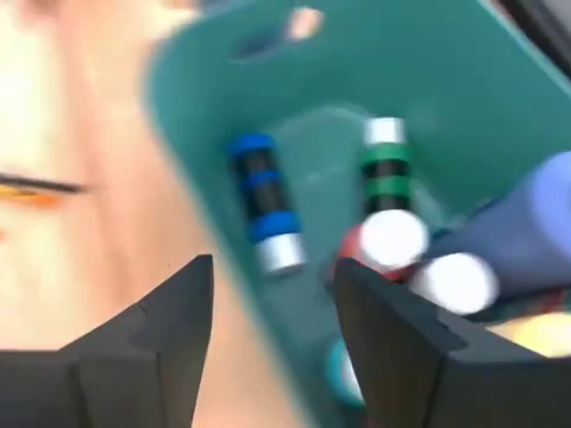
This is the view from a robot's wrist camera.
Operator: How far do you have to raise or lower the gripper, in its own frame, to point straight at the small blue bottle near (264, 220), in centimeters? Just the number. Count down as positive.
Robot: 3.6
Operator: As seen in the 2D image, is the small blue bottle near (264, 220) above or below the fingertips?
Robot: above
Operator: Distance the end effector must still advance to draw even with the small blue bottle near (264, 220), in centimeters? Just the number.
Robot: 14.1
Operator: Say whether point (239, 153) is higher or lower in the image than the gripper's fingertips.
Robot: higher
